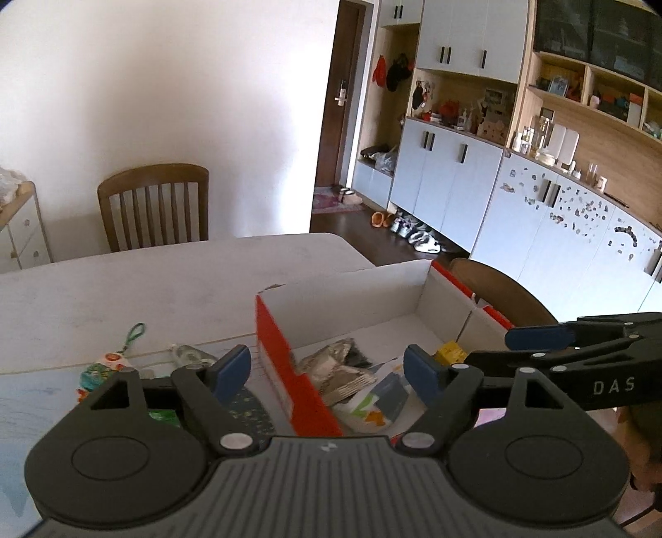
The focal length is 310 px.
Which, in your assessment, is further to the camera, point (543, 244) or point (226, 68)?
point (543, 244)

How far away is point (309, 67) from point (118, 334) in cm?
123.3

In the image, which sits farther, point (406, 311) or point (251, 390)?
point (406, 311)

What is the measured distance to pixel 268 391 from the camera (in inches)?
14.17

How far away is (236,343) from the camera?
0.419 metres

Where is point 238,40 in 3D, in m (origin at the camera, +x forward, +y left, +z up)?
(0.910, 0.346, 0.913)

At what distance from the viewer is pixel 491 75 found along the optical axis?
1.547m

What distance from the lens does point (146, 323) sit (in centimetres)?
41.5

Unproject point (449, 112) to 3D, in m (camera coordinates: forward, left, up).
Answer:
(2.270, -1.047, 1.414)

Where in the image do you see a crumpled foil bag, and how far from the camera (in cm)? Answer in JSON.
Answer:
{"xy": [331, 364], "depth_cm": 32.9}

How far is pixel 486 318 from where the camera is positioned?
383 millimetres

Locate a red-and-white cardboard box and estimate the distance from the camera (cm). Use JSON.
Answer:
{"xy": [343, 282], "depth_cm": 40.4}

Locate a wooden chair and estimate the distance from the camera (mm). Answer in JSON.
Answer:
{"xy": [157, 203], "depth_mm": 1084}

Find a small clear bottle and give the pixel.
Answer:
(190, 353)

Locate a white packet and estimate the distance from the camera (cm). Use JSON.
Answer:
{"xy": [372, 401], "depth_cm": 29.7}

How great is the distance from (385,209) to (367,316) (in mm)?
2523

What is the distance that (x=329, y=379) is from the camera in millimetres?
322

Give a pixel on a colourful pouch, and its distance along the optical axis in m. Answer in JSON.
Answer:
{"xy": [103, 368], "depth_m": 0.284}

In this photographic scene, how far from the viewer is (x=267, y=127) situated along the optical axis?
118.8cm

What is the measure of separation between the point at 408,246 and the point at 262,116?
1.705m

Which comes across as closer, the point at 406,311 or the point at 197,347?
the point at 197,347

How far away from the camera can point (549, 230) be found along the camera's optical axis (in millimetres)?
1496

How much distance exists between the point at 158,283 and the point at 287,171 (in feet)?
3.273
